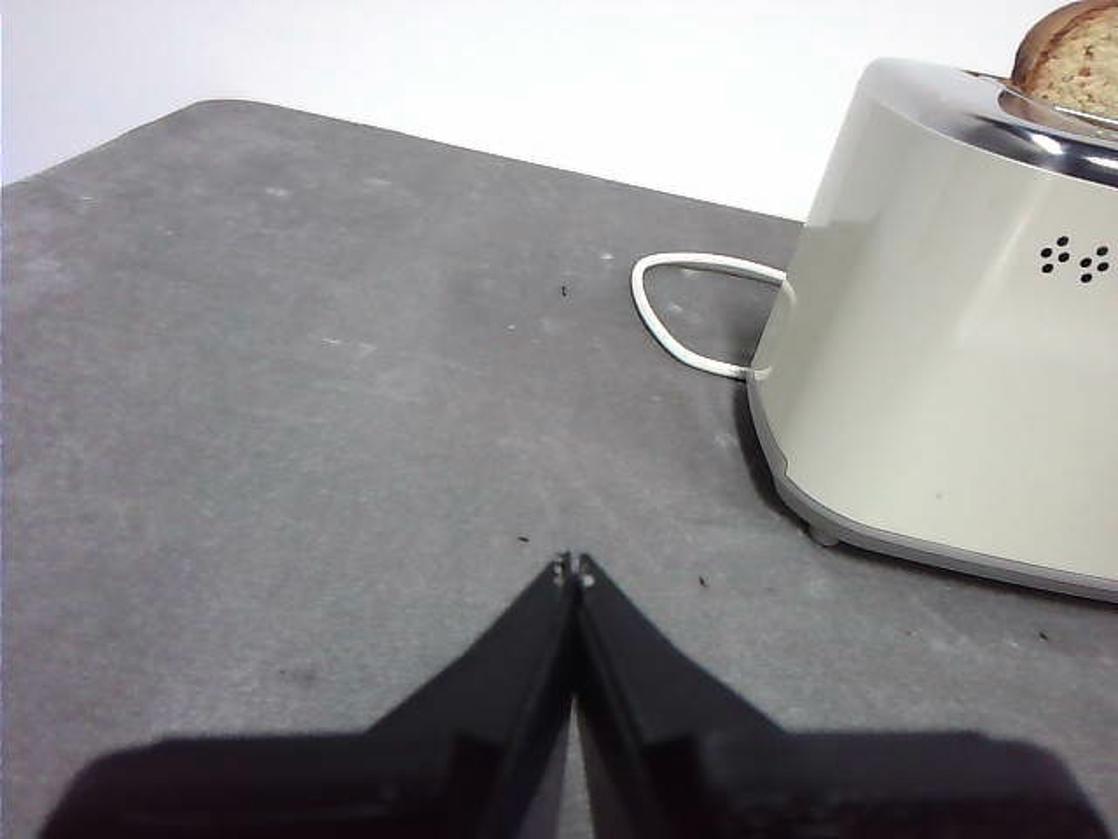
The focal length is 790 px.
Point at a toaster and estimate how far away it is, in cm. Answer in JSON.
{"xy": [930, 376], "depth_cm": 29.0}
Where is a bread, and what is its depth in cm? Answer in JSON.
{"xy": [1066, 65], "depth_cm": 31.8}
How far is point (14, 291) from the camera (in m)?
0.38
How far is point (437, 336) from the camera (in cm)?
43.2
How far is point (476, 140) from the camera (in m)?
0.74
